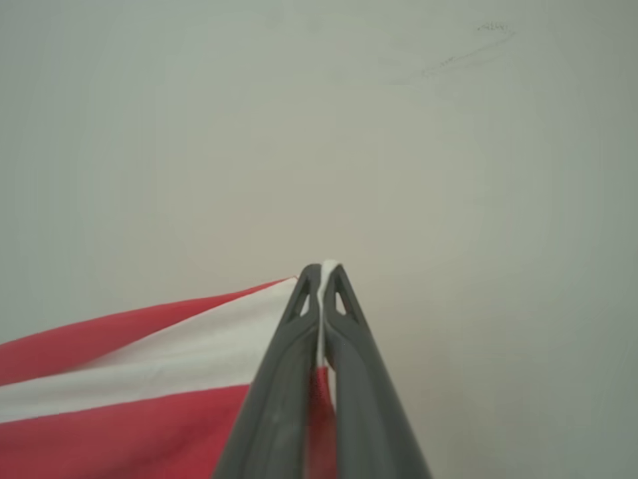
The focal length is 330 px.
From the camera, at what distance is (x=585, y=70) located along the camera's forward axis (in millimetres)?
259

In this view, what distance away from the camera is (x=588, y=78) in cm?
25.8

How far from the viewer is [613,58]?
0.252 meters

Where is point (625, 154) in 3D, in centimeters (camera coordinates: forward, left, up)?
(25.0, -24.9, 7.0)

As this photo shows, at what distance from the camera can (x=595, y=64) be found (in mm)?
257

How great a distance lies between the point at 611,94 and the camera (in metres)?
0.253

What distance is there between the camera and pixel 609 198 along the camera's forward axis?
0.254 metres

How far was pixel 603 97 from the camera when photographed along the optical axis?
25.5cm

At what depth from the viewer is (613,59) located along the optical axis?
0.827 ft

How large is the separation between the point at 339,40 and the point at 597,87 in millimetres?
223

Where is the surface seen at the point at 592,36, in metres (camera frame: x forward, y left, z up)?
(0.257, -0.223, 0.166)

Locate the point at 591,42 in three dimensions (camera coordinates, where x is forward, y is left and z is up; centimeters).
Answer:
(25.7, -22.2, 16.1)

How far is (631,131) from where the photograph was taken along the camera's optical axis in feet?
0.815
